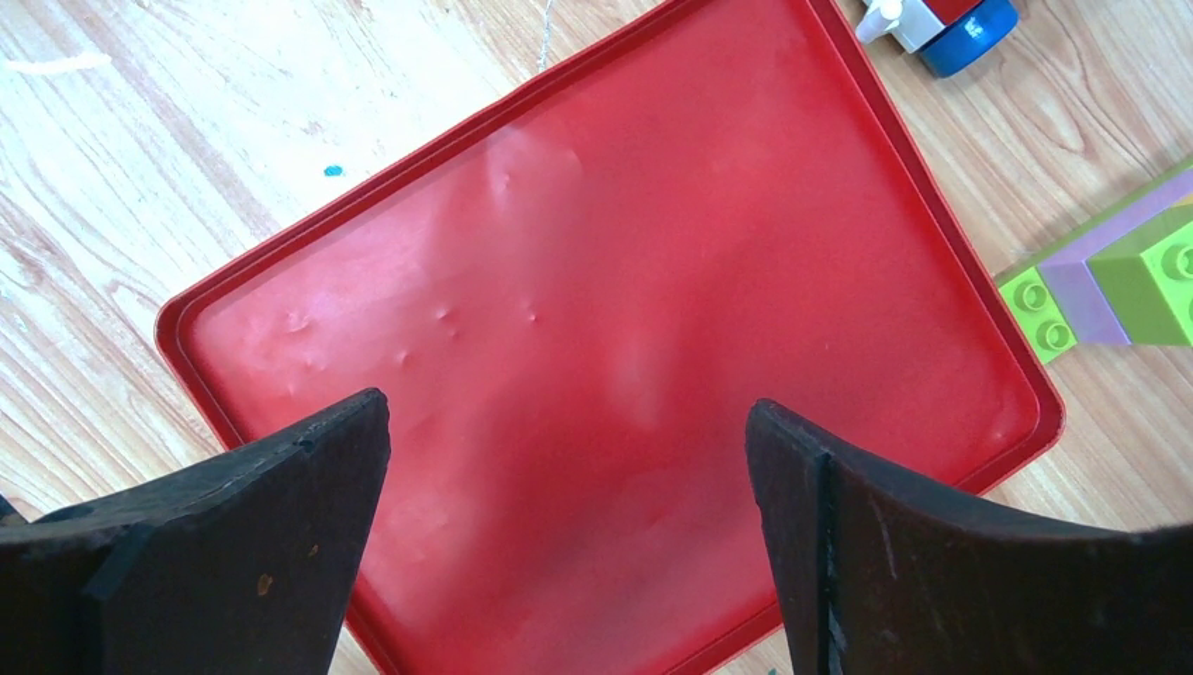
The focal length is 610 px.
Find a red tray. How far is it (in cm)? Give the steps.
Position in the image: (664, 249)
Opposite edges: (465, 122), (771, 627)
Size in pixels = sqrt((771 - 465)^2 + (627 - 122)^2) = 590 px
Real size: about 20.3 cm
Distance = focal length * real size / size in pixels = 610 * 20.3 / 590 = 21.0 cm
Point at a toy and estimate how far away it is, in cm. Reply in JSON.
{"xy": [946, 31], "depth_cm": 19.1}
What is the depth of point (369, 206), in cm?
20.2
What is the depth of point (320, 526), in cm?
11.1
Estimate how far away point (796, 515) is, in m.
0.111
